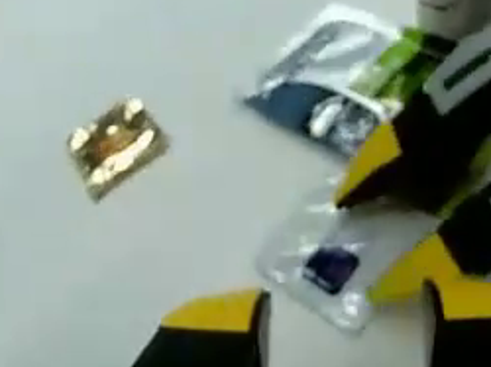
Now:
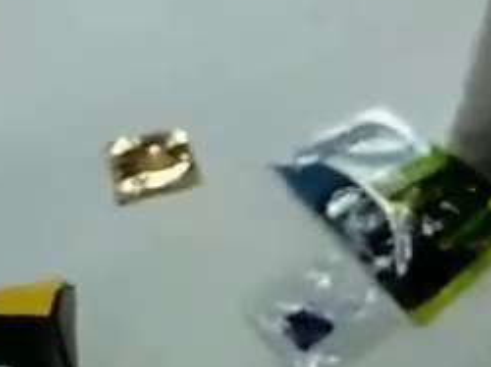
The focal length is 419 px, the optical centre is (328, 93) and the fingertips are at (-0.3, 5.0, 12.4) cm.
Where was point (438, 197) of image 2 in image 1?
[426, 78]
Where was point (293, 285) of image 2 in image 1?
[299, 223]
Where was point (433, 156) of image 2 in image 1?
[406, 38]
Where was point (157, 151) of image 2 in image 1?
[116, 129]
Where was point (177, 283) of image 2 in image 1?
[179, 264]
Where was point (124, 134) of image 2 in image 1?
[80, 125]
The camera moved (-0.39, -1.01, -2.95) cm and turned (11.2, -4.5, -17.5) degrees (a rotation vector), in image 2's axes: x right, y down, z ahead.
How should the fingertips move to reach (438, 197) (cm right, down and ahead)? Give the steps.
Same point in image 1: (426, 78)
Lens distortion: too large to triangulate
Depth: about 27.7 cm
Right of the camera: about 7.6 cm
Down from the camera: about 7.2 cm
From the fingertips = (right, down, depth) - fingertips = (7.6, 7.2, 27.7) - (-0.3, 5.0, 12.4) = (7.9, 2.2, 15.3) cm
Would closing now pinch that exact spot? no
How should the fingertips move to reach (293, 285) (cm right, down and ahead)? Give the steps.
Same point in image 1: (299, 223)
Lens distortion: too large to triangulate
Depth: about 22.0 cm
Right of the camera: about -2.0 cm
Down from the camera: about 10.9 cm
From the fingertips = (right, down, depth) - fingertips = (-2.0, 10.9, 22.0) - (-0.3, 5.0, 12.4) = (-1.7, 5.9, 9.6) cm
Would closing now pinch that exact spot? no
